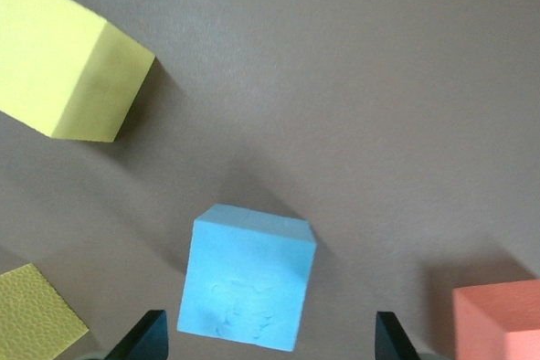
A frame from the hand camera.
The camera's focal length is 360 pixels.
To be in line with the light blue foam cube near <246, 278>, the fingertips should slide 13 mm to the left.
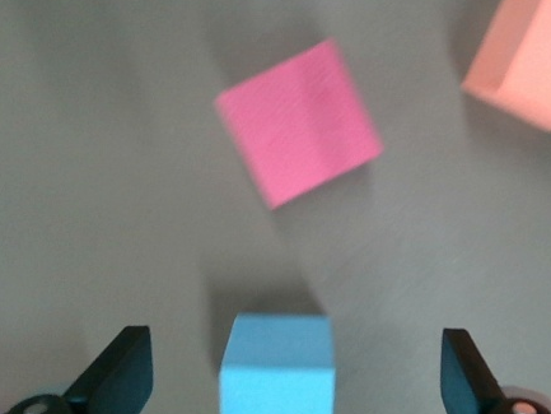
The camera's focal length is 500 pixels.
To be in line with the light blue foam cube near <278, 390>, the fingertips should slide 15 mm to the left.
